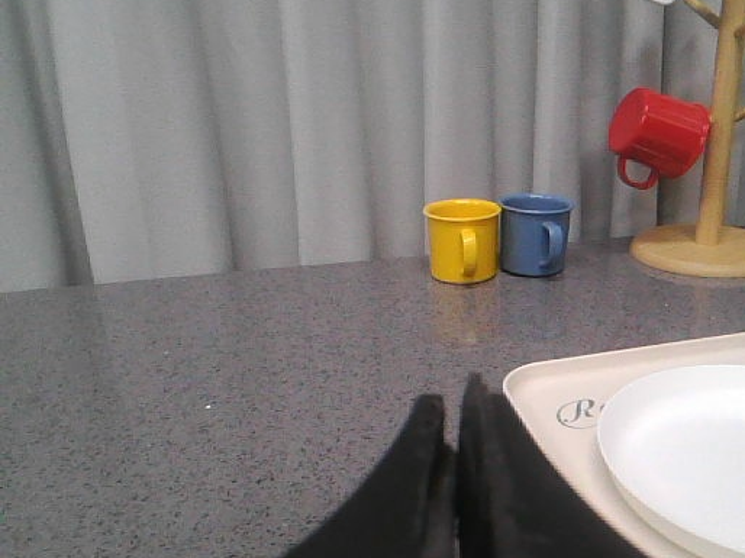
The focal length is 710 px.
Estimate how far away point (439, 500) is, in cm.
9.1
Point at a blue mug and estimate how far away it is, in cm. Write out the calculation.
Position in the image: (537, 219)
Endpoints: (502, 234), (567, 234)
Size in pixels = 567 - 502 = 65 px
Actual size ≈ 6.7 cm
Distance from the camera = focal length × actual size / size in pixels = 710 × 6.7 / 65 = 73.2 cm
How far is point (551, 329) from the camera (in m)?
0.594
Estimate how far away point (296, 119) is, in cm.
70.3
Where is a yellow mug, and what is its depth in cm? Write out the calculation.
Position in the image: (461, 223)
Endpoints: (429, 241), (497, 241)
Size in pixels = 497 - 429 = 68 px
Actual size ≈ 6.7 cm
Distance from the camera = focal length × actual size / size in pixels = 710 × 6.7 / 68 = 70.0 cm
